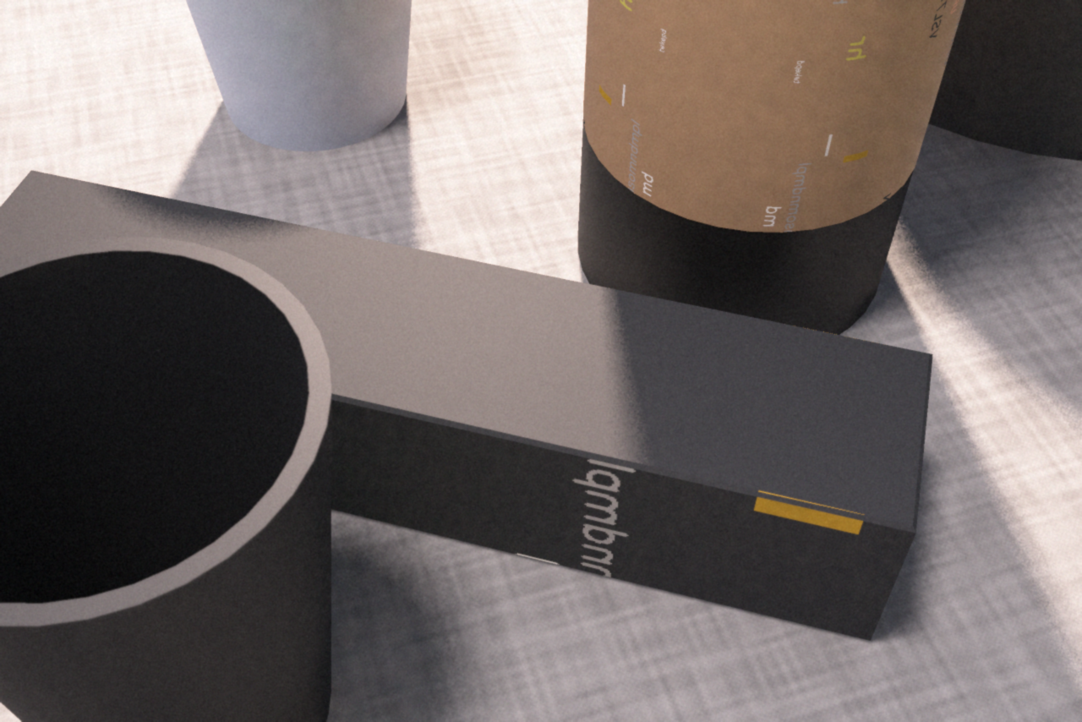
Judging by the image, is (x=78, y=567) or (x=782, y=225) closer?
(x=78, y=567)

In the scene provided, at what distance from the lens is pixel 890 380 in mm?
235

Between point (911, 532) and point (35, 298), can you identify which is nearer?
point (35, 298)

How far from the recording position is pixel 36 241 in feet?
0.844

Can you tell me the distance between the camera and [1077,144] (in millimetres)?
335

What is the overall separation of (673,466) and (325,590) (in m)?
0.065

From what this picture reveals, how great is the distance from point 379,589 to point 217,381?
0.215ft

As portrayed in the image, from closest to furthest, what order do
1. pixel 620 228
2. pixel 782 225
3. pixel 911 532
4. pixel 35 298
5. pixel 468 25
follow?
pixel 35 298, pixel 911 532, pixel 782 225, pixel 620 228, pixel 468 25

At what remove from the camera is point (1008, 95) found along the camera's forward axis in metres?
0.330

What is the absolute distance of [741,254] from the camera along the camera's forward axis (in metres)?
0.265

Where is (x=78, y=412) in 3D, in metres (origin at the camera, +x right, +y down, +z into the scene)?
(-0.075, 0.008, 0.204)

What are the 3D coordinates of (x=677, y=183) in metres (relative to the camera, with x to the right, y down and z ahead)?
(0.028, -0.036, 0.257)

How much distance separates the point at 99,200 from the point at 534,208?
109 millimetres

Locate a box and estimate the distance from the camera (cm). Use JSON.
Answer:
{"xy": [578, 412], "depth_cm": 22.9}

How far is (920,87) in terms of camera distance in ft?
0.806

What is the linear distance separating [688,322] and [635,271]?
0.042 m

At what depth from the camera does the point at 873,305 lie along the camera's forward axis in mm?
302

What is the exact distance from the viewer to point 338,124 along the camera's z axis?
1.089ft
